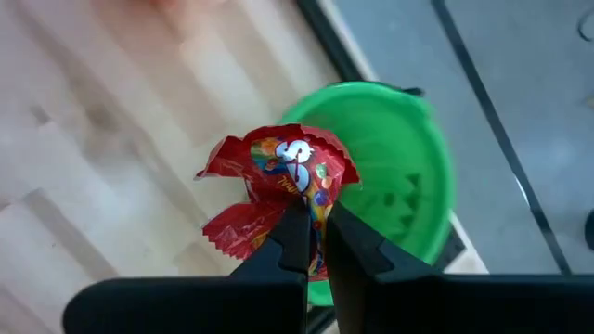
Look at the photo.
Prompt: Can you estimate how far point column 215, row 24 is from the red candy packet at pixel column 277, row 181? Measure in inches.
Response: 10.6 inches

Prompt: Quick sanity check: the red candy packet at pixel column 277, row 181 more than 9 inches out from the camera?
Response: no

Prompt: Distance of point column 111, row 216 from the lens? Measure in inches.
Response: 11.5 inches

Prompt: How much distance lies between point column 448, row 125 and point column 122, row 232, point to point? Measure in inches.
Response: 58.1 inches

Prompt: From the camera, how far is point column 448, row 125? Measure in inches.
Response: 56.6 inches

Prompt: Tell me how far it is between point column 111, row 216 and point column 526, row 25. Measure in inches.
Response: 80.8 inches

